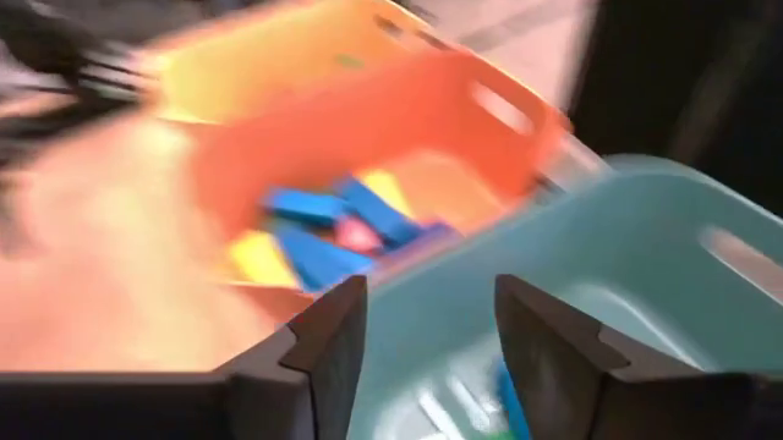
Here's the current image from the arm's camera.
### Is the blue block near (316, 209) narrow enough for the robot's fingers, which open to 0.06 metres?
yes

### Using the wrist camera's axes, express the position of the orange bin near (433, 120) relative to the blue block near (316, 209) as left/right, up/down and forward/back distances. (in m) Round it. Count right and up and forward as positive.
0.11, 0.10, 0.06

